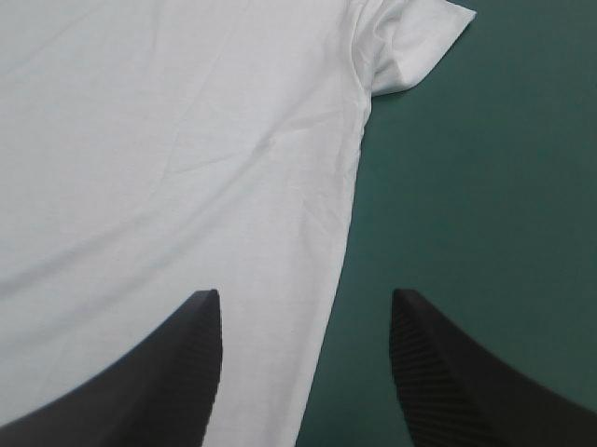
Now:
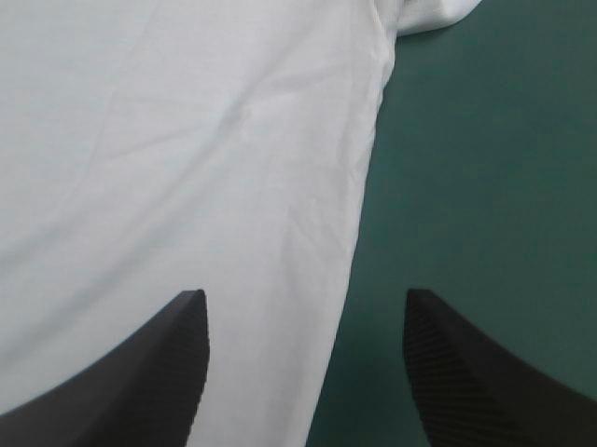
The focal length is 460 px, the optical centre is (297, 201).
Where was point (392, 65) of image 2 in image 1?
[369, 111]
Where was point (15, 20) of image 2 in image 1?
[111, 85]
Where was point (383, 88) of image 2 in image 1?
[365, 125]
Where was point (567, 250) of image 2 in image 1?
[494, 225]
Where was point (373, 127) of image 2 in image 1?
[359, 148]
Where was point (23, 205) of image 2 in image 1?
[116, 204]
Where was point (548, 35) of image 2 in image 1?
[474, 93]
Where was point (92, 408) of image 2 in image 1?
on the gripper
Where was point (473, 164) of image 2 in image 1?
[428, 172]
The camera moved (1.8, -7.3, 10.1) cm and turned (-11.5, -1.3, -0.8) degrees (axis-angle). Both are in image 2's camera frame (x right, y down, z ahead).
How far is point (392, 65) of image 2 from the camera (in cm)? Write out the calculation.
Match in image 1: (369, 111)
Lens distortion: small
Without the rotation = (369, 111) rotated by (11.5, 1.3, 0.8) degrees = (387, 10)
Shift in y = 10 - 65 = -55 px
Pixels from centre = 10 - 201 = -191 px
Depth = (focal length × move down - pixels from centre × move ahead) / shift = (460 × (-7.3) - (-191) × 10.1) / (-55) = (-3358 - (-1929.1)) / (-55) = -1428.9 / (-55) = 26.0 cm
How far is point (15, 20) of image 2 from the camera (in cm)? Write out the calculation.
Match in image 1: (111, 85)
Lens distortion: small
Without the rotation = (111, 85) rotated by (11.5, 1.3, 0.8) degrees = (112, -21)
Shift in x = 112 - 15 = 97 px
Pixels from centre = 112 - 297 = -185 px
Depth = (focal length × move right - pixels from centre × move ahead) / shift = (460 × 1.8 - (-185) × 10.1) / 97 = (828 - (-1868.5)) / 97 = 2696.5 / 97 = 27.8 cm
